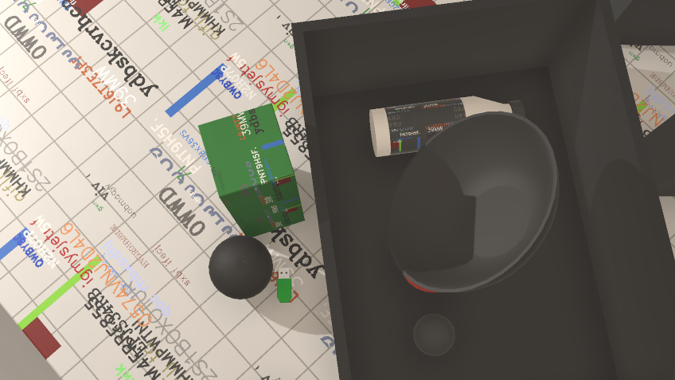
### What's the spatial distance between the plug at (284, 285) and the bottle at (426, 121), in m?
Roughly 0.232 m

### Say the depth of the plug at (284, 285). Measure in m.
Roughly 0.783 m

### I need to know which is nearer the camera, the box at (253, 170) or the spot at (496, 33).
The box at (253, 170)

